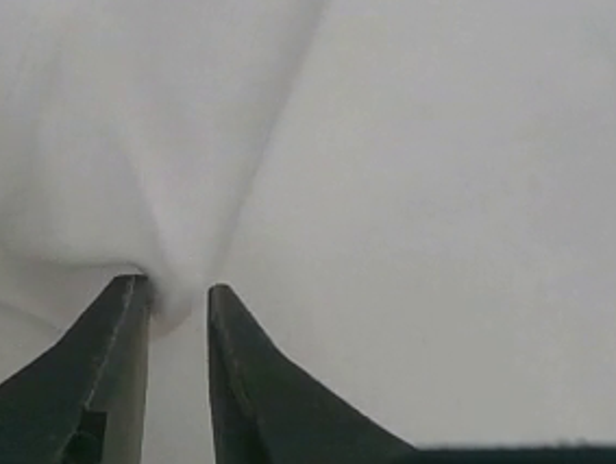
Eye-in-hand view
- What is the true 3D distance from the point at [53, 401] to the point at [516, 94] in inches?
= 5.5
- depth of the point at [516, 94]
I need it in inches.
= 7.8
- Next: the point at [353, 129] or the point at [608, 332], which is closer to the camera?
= point at [353, 129]
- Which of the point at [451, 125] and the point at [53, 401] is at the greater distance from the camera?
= point at [451, 125]
